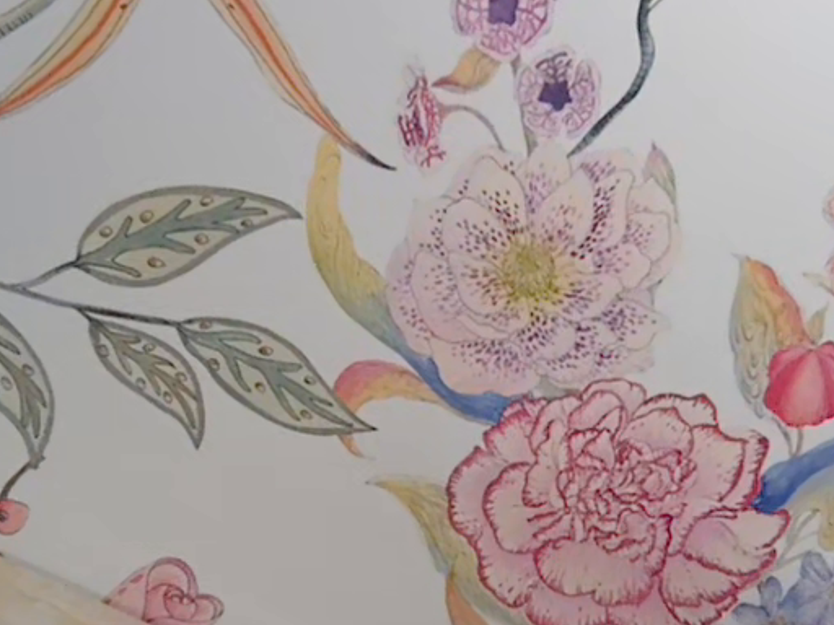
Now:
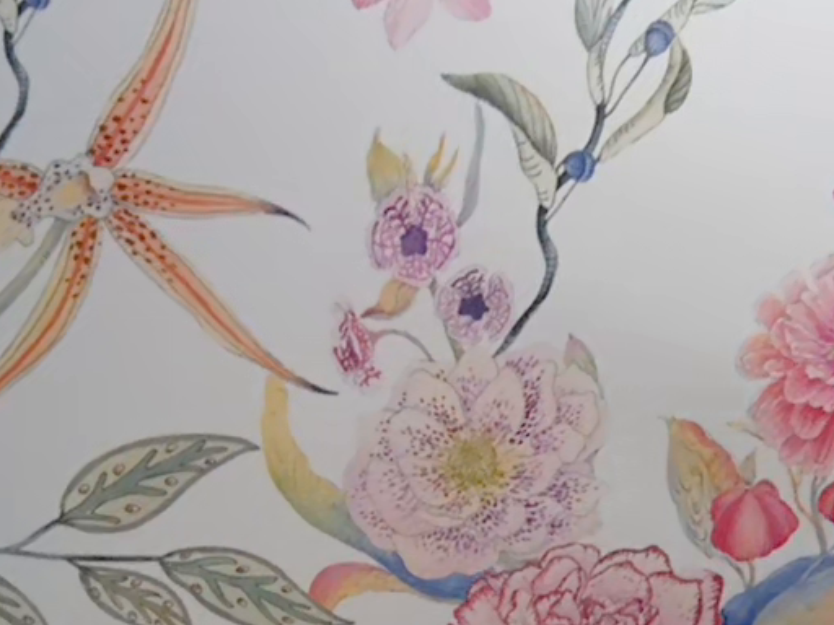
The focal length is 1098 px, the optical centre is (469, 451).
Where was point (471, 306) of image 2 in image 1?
[553, 94]
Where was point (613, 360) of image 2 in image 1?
[694, 181]
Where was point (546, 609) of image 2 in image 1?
[580, 446]
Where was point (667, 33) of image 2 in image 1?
out of view
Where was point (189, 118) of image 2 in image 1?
out of view
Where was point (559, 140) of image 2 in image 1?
out of view
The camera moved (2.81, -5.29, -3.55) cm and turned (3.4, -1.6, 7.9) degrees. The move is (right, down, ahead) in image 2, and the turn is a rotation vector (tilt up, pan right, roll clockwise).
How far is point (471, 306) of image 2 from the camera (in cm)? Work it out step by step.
Same point in image 1: (553, 94)
Lens distortion: small, but non-square pixels can throw off triangulation
Estimated depth: about 48.0 cm
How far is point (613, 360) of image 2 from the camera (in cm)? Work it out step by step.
Same point in image 1: (694, 181)
Lens distortion: small, but non-square pixels can throw off triangulation
Estimated depth: about 49.4 cm
